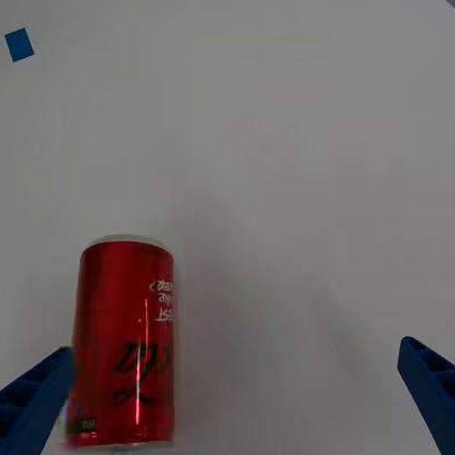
Measure the width of the can from the image. Use millimetres. Answer: The can measures 50 millimeters across.
Please tell me how long the can is. Use millimetres. Answer: The object referred to as the can is roughly 100 millimeters long.
